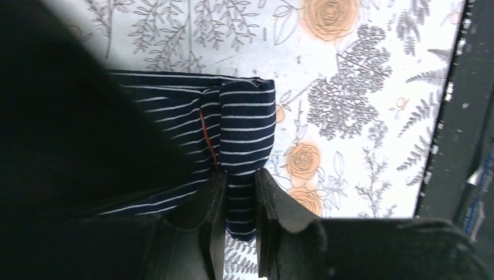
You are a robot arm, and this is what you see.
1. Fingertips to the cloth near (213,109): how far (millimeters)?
About 43 millimeters.
